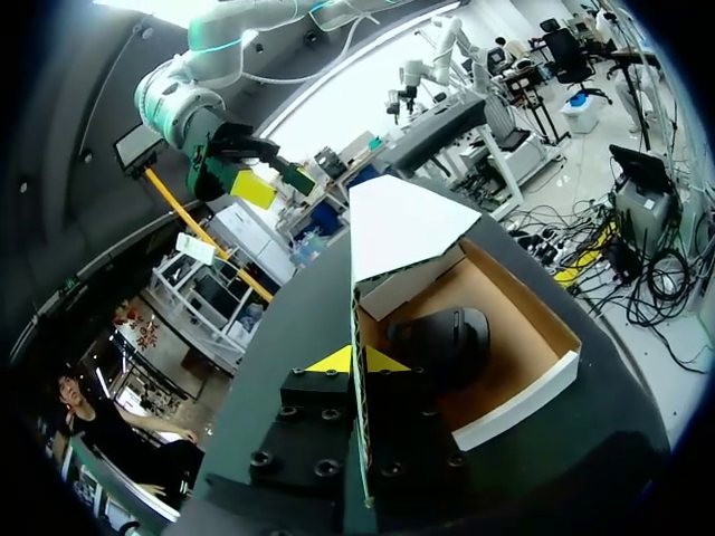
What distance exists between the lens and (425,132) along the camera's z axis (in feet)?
4.180

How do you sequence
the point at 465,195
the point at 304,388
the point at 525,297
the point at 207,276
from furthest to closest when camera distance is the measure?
1. the point at 207,276
2. the point at 465,195
3. the point at 525,297
4. the point at 304,388

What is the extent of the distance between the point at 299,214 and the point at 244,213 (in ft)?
3.937

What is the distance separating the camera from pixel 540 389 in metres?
0.077

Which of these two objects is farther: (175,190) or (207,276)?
(175,190)

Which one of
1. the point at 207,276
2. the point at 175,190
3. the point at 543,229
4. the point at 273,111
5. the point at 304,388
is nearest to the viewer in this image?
the point at 304,388

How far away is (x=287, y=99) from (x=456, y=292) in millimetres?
4881

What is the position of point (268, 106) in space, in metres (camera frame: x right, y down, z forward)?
(-1.789, -3.071, 3.669)

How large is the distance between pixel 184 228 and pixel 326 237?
122.37 inches

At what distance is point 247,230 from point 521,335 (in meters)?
4.708

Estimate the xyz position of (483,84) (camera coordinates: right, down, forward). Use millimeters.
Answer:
(901, -1297, 1173)

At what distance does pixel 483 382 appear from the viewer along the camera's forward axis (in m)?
0.138

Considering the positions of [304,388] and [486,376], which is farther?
[486,376]

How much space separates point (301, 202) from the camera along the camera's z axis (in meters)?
4.839

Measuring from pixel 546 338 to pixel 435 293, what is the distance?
0.463 ft

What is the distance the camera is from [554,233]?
919 mm

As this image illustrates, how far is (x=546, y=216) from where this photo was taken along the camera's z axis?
3.552 ft

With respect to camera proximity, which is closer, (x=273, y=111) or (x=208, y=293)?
(x=208, y=293)

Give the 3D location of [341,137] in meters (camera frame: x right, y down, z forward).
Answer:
(-0.364, -2.501, 4.276)

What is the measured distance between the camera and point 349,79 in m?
3.671

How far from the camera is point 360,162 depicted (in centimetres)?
406.6

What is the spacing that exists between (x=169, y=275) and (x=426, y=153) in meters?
3.272

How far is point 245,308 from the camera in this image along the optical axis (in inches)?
126.32
